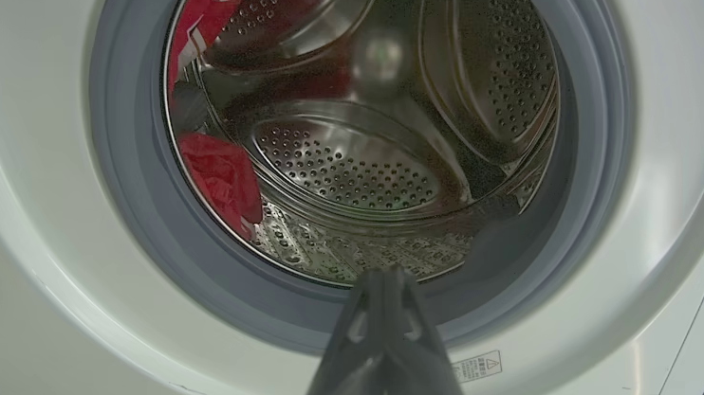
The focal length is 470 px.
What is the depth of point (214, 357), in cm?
40.4
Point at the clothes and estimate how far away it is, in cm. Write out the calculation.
Position in the image: (220, 176)
Opposite edges: (203, 134), (252, 232)
Apparent size = √((252 − 203)² + (232 − 134)²) = 110 px
Physical size ≈ 12.7 cm
Depth = focal length × physical size / apparent size = 470 × 12.7 / 110 = 54.3 cm
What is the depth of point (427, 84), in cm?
64.6
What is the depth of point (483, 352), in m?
0.39
